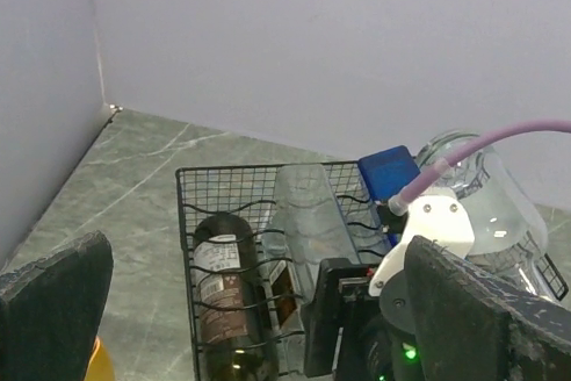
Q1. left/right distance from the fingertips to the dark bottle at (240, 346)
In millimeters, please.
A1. 31 millimeters to the left

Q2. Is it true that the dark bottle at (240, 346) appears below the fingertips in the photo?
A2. Yes

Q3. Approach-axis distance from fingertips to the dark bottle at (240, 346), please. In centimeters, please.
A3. About 10.1 centimeters

